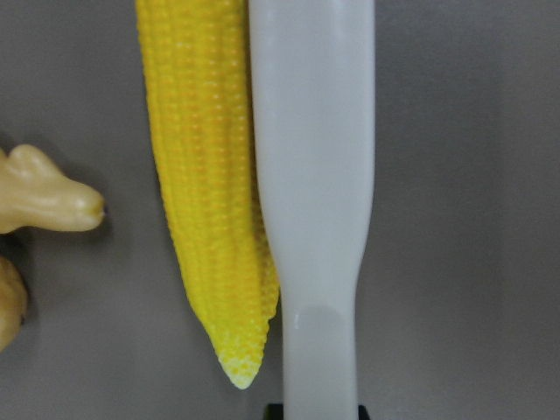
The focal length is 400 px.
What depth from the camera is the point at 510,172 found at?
17.8cm

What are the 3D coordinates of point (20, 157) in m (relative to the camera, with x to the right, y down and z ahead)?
(-0.101, -0.020, 0.156)

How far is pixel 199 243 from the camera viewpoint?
0.484 ft

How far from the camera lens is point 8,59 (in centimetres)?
18.6

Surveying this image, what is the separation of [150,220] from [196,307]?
5.3 cm

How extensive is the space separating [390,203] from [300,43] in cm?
10.1

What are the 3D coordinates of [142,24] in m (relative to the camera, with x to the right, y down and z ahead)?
(-0.046, -0.062, 0.135)

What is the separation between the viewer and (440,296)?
0.616 ft

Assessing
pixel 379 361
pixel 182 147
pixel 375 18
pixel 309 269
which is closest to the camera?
pixel 309 269

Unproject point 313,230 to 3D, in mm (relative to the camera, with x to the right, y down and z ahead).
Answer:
(9, 6, 111)

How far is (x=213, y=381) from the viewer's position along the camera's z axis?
19.9cm

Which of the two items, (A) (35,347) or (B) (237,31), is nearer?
(B) (237,31)

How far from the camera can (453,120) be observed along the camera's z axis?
17.7cm

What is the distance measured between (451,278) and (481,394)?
0.193 ft

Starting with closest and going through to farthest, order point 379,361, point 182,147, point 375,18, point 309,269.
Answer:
point 309,269
point 182,147
point 375,18
point 379,361

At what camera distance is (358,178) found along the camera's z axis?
110 mm

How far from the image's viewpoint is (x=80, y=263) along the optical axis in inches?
7.68

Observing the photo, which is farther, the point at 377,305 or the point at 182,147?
the point at 377,305

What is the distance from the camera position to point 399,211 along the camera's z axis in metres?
0.184

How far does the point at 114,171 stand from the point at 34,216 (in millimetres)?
43

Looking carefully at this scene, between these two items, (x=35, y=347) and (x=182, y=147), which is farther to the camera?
(x=35, y=347)

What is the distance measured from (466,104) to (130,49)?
5.92 inches

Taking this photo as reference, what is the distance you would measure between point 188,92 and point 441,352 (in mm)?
161
